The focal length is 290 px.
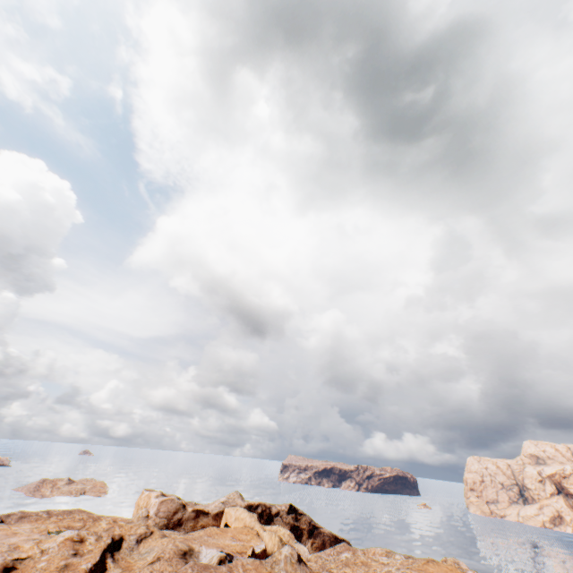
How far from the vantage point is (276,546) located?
51250 mm

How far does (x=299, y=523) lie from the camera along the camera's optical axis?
71.5m

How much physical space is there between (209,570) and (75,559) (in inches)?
601

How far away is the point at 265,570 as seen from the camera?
3089 cm

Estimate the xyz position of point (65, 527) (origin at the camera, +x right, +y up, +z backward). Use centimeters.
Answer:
(-3750, -4100, -4869)

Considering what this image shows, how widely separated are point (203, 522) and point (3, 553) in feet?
129

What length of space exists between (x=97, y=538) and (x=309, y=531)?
5513 centimetres

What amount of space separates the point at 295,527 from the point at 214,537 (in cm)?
3225

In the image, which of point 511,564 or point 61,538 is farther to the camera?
point 511,564

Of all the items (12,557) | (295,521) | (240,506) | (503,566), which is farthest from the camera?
(503,566)

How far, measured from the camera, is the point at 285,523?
69.4 m

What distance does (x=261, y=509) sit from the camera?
68.6 m

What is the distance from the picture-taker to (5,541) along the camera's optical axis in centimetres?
3275

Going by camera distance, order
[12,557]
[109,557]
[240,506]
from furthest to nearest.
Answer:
[240,506] → [109,557] → [12,557]

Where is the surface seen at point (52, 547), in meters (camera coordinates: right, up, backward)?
(-26.23, -29.24, -32.09)

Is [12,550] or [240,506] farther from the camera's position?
[240,506]

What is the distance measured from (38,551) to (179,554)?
1545 cm

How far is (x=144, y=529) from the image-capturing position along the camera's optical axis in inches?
1582

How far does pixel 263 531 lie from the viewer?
54.4m

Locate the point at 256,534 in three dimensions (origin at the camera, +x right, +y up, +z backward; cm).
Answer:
(-517, -4284, -4941)

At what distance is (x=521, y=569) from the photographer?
74.9 m

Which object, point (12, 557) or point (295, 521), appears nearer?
point (12, 557)

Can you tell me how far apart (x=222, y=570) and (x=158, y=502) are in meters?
40.1
